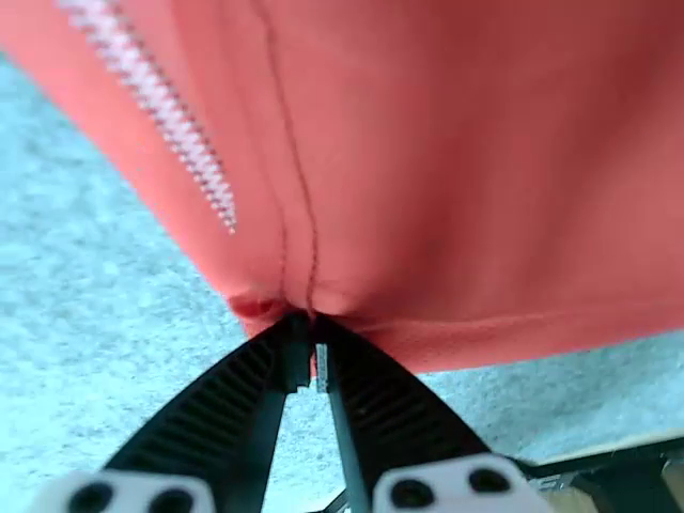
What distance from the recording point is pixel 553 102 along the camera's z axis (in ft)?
0.296

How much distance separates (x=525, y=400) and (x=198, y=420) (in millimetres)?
153

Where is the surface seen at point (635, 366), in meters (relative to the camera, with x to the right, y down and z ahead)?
(0.120, 0.045, 0.191)

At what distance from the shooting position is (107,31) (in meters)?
0.071

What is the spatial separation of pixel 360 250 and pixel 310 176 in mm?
24

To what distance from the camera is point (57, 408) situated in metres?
0.152

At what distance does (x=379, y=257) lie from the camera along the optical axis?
11.3 centimetres

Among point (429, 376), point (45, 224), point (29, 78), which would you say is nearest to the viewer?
point (29, 78)

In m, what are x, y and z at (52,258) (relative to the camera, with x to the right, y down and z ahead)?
(-0.061, 0.002, 0.106)

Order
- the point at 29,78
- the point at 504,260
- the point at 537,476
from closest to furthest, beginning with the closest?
1. the point at 29,78
2. the point at 504,260
3. the point at 537,476

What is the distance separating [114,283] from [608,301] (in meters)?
0.136

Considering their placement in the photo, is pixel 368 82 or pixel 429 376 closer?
pixel 368 82

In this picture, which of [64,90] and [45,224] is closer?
[64,90]

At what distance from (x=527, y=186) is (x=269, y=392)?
0.233 ft

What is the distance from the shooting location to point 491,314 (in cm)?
13.9

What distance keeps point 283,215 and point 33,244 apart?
0.053 m

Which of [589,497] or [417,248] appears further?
[589,497]

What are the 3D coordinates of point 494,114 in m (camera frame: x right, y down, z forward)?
(0.030, -0.025, 0.090)

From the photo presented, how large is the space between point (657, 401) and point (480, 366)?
123 mm

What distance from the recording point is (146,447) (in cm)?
8.5

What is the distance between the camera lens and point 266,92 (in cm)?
8.0

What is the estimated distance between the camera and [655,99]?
0.093 metres

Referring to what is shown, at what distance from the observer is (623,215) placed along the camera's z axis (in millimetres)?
116
